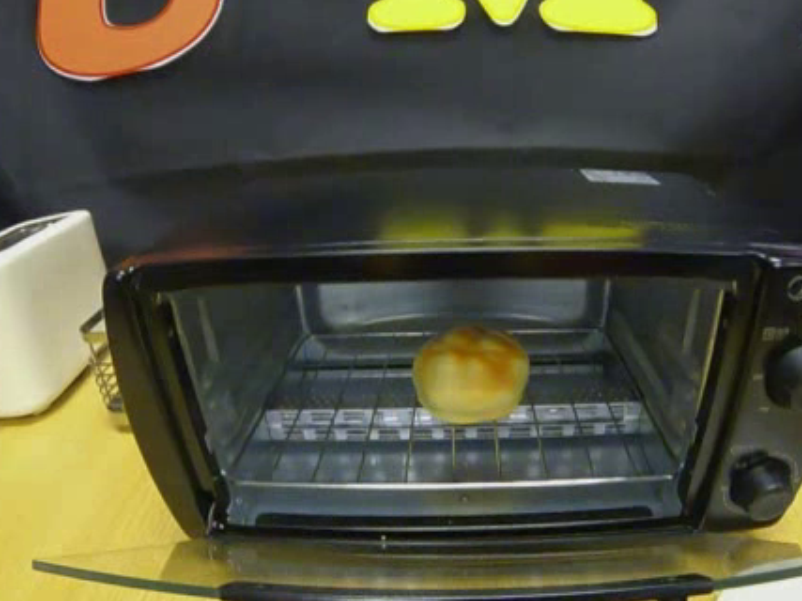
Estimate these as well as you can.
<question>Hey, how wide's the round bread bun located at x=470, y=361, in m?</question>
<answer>about 0.063 metres</answer>
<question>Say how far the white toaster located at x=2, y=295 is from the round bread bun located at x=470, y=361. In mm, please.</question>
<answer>about 385 millimetres</answer>
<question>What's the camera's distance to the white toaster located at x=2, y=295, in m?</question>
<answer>about 0.369 metres</answer>
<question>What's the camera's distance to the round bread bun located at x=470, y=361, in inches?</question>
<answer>about 12.9 inches</answer>
